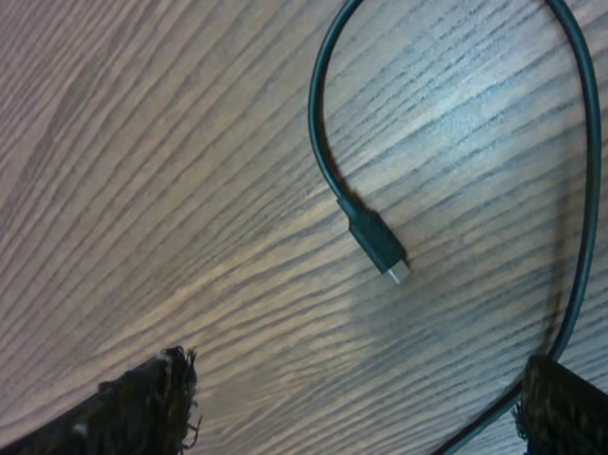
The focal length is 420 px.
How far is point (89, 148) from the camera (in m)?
0.220
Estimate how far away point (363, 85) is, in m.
0.163
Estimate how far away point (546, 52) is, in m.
0.140
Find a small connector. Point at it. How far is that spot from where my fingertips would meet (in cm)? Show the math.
Where the fingertips would meet: at (362, 373), depth: about 9.5 cm
Small connector: at (380, 245), depth: about 17.0 cm
Forward = object depth - fingertip depth = 17.0 - 9.5 = 7.5 cm
Right of the fingertips: about 0.7 cm
Down from the fingertips: about -2.4 cm
Total distance = sqrt(forward^2 + right^2 + down^2) = sqrt(7.5^2 + 0.7^2 + (-2.4)^2) = 7.9 cm
